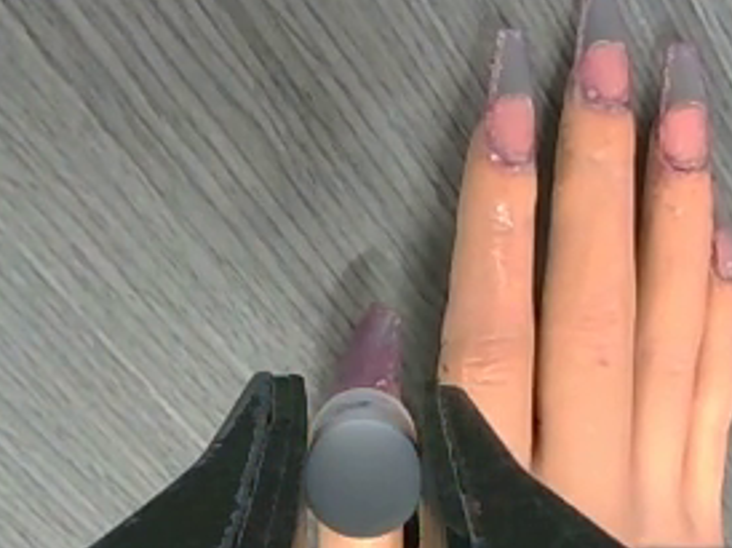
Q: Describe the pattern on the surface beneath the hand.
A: It has a streaky, wood-grain-like pattern of diagonal lines in lighter and darker grey.
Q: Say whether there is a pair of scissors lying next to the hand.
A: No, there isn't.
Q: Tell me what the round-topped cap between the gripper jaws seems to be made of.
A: It seems to be made of plastic.
Q: Depth reading at the thumb nail near x=375, y=348?
A: about 7.8 inches
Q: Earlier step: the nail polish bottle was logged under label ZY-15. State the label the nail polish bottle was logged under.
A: The nail polish bottle was logged under label ZY-15.
